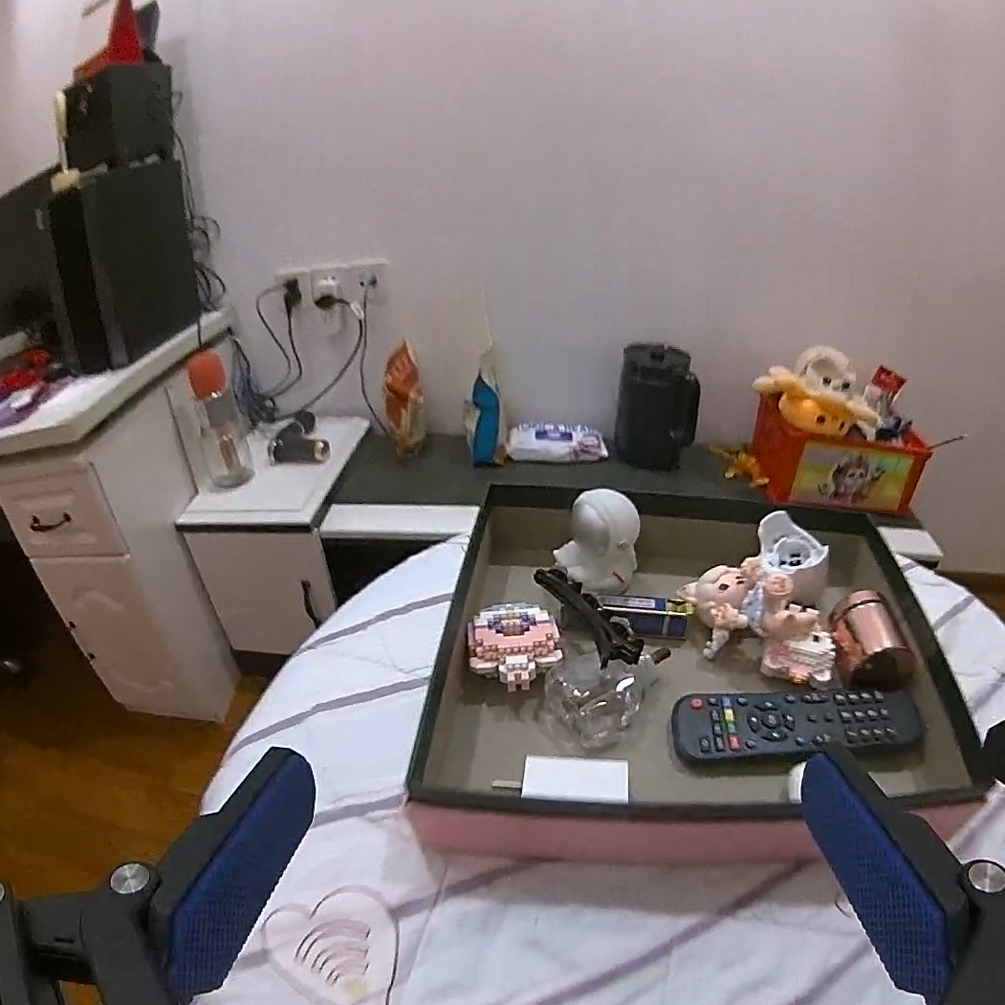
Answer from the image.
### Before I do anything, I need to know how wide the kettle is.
~15.2 centimeters.

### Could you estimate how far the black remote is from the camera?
~29.9 centimeters.

